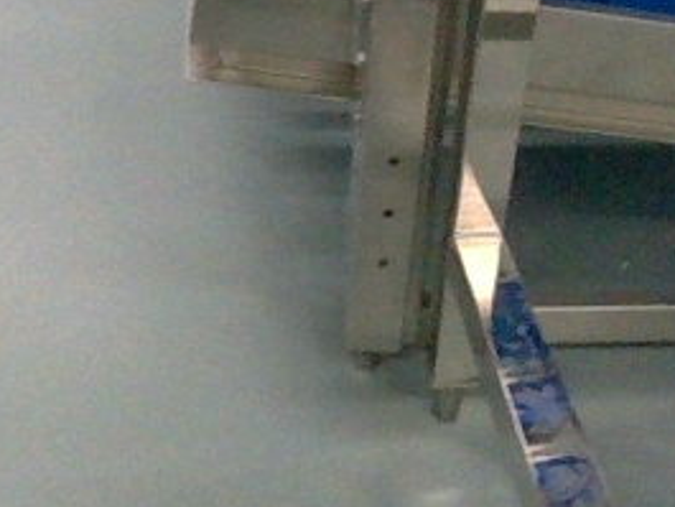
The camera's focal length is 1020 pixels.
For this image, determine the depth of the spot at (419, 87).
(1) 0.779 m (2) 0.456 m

(1)

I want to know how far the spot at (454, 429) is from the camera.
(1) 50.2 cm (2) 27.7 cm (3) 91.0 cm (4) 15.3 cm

(3)

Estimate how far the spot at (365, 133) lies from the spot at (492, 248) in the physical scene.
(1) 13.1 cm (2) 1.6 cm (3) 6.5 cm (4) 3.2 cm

(1)

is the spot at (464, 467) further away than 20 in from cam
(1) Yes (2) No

(1)

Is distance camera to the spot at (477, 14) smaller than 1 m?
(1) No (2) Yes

(2)

